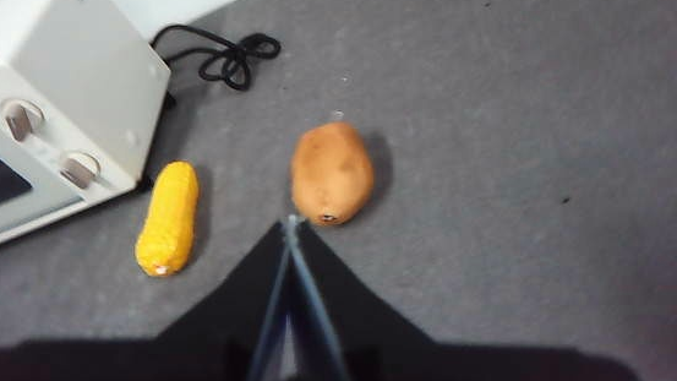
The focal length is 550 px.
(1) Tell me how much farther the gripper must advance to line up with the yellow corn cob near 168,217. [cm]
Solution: 31.1
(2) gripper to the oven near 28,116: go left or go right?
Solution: left
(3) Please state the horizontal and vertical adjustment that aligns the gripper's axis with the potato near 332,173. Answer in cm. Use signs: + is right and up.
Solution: (2.8, -10.7)
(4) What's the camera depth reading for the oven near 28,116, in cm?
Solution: 49.8
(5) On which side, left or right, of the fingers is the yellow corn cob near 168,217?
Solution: left
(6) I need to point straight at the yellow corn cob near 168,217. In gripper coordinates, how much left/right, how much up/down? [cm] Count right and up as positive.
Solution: (-11.1, -17.9)
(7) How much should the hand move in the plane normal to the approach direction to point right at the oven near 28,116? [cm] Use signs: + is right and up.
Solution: (-23.8, -10.0)
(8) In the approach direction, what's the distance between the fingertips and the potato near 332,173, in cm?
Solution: 25.1
